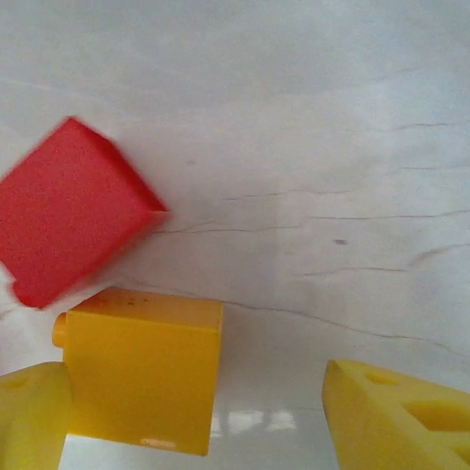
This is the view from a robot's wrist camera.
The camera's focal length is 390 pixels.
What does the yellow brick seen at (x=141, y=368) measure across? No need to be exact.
0.04 metres
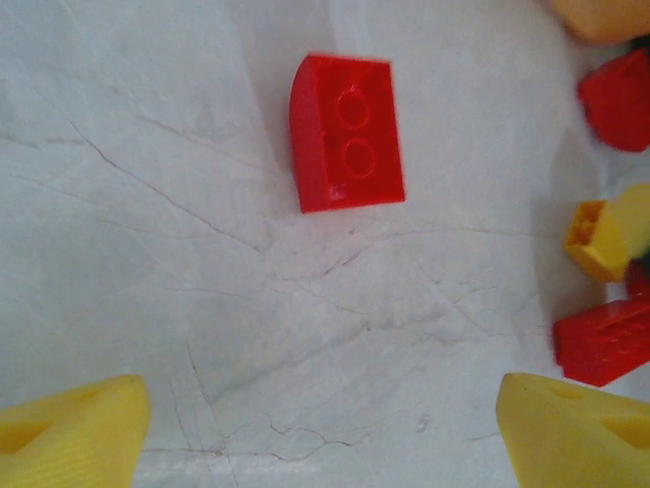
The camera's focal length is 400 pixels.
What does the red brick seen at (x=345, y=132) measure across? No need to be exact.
0.04 metres
